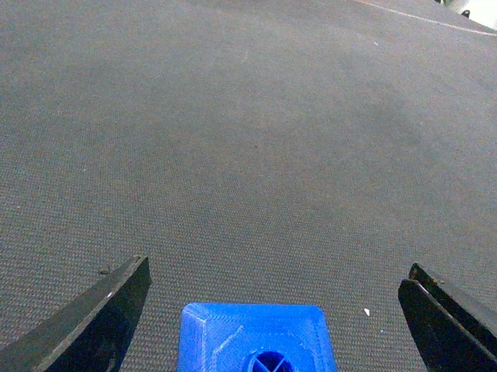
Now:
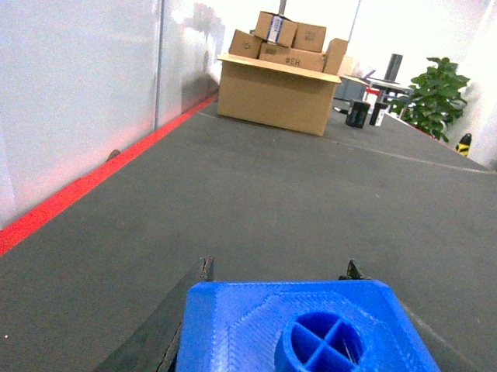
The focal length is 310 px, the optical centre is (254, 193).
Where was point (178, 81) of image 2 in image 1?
out of view
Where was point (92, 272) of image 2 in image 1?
out of view
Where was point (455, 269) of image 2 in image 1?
[476, 115]
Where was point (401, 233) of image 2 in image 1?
[409, 78]
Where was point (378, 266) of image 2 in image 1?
[386, 107]
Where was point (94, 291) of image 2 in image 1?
out of view
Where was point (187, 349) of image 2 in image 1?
on the gripper
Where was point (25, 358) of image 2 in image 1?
out of view
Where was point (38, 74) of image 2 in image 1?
out of view
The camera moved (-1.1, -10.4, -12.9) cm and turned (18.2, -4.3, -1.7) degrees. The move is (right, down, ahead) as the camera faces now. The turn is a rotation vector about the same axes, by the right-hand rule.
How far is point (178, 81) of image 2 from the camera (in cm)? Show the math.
Same point in image 1: out of view, so can't triangulate
Depth: about 115.9 cm
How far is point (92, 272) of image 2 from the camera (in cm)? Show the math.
Same point in image 1: out of view, so can't triangulate
Depth: about 39.6 cm
